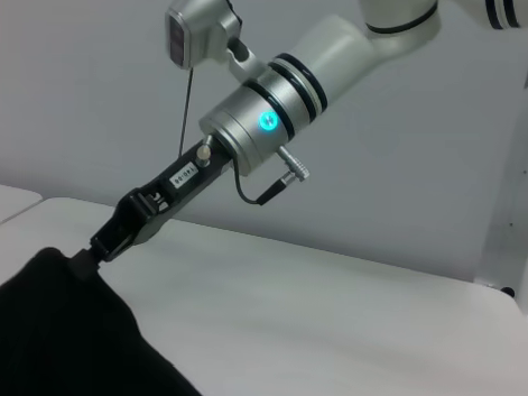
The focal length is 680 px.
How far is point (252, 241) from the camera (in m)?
0.85
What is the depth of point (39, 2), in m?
0.87
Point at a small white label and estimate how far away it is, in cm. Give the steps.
Position in the image: (188, 171)
Edge pixels: (172, 185), (195, 166)
Size in the image = sqrt((195 - 172)**2 + (185 - 166)**2) = 30 px
Physical size ~ 2.2 cm
Distance = focal length * physical size / size in the image = 680 * 2.2 / 30 = 49.9 cm
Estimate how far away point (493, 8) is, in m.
0.48
